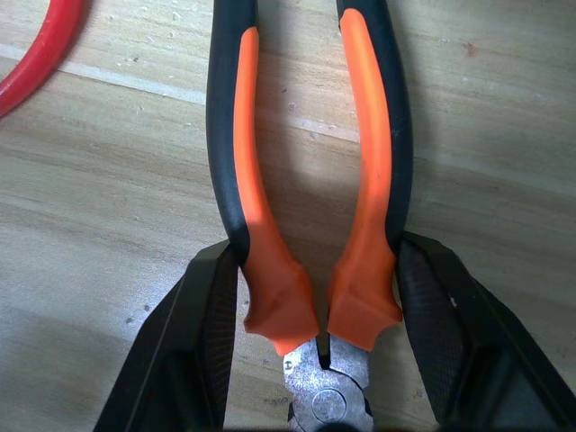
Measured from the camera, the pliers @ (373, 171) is 9.0 cm away.
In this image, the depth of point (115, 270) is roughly 11.2 cm.
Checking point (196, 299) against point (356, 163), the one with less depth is point (196, 299).
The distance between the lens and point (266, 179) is 10.7 cm.
